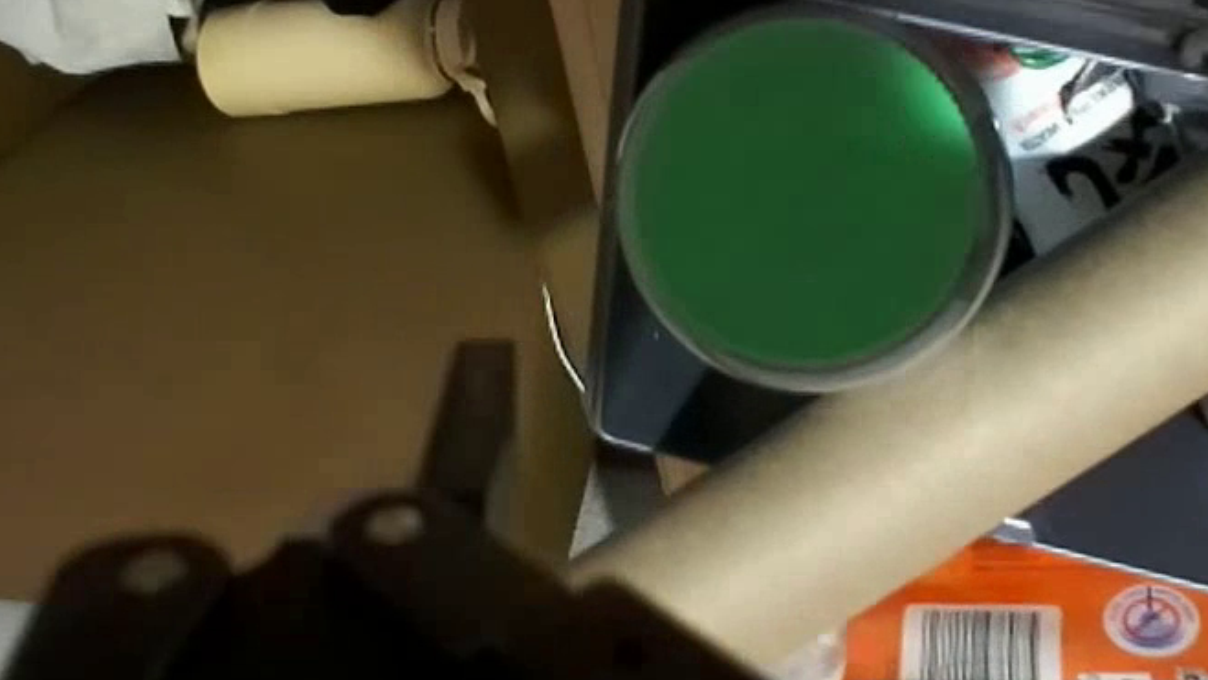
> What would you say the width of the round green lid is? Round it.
Probably around 7cm.
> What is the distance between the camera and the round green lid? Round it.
24cm from the camera.
